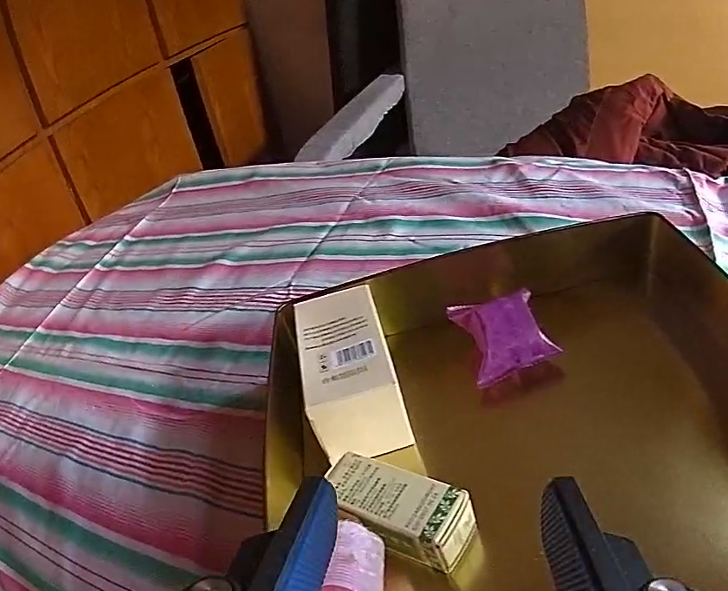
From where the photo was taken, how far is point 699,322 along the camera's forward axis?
0.295 metres

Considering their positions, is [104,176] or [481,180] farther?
[104,176]

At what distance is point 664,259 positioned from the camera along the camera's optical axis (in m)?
0.327

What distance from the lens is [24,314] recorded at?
23.48 inches

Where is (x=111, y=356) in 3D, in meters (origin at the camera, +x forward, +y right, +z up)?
(0.459, -0.238, -0.051)

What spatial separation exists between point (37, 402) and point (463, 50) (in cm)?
95.0

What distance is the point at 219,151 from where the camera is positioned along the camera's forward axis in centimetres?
124.5

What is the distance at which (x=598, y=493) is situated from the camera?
0.238 meters

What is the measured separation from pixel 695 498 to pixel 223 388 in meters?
0.319

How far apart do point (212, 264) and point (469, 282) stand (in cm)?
29.7

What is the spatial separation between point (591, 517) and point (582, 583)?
0.017 m

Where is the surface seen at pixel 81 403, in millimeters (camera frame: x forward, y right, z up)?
(412, -249, -87)

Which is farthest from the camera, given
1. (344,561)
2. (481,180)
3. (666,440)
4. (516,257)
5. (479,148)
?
(479,148)

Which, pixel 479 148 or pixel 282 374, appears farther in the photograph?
pixel 479 148

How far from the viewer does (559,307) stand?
0.354 meters

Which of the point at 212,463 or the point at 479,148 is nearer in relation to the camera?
the point at 212,463

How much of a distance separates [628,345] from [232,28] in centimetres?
133.7

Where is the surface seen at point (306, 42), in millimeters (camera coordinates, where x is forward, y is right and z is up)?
(1332, -172, 687)

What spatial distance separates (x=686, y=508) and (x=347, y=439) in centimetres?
18.4

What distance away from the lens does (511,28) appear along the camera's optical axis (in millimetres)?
927

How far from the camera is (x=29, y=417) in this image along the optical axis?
418mm

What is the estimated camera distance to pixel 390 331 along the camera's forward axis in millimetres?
374

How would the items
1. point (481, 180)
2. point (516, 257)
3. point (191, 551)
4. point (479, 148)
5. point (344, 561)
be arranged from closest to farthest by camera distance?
point (344, 561), point (191, 551), point (516, 257), point (481, 180), point (479, 148)
